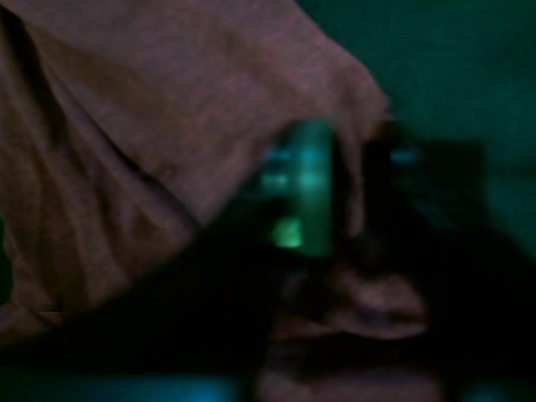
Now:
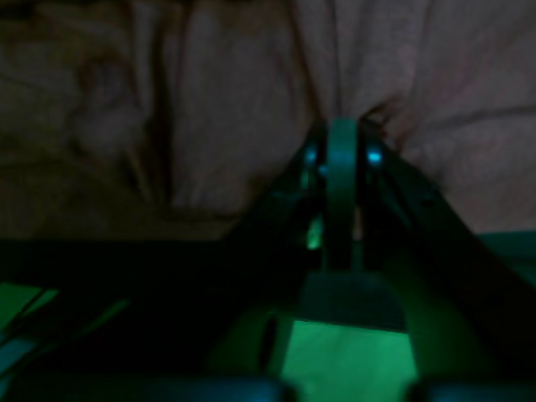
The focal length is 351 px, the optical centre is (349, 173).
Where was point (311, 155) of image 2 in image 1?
on the gripper
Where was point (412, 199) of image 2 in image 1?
on the gripper
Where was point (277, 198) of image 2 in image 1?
on the gripper
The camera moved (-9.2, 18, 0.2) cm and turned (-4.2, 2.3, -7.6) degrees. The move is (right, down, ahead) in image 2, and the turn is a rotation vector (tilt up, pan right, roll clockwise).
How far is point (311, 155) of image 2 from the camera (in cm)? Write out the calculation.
In image 1: it moves with the camera, so can't triangulate
Depth ≈ 9.4 cm
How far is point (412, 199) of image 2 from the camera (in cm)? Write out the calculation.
In image 1: it moves with the camera, so can't triangulate
Depth ≈ 7.9 cm
